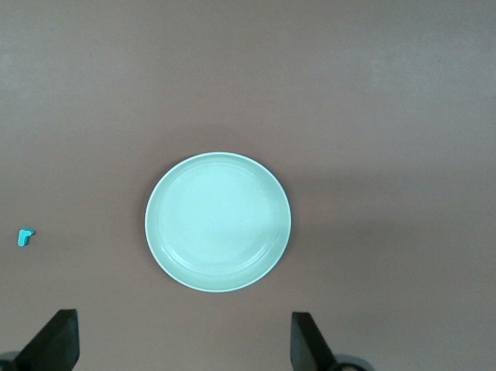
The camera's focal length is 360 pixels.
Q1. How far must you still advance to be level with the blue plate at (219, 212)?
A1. 13.5 in

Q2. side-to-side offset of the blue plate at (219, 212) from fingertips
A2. 1.0 in right

